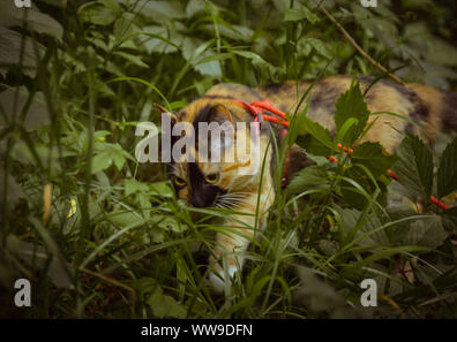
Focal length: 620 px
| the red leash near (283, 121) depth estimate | 25.8 inches |
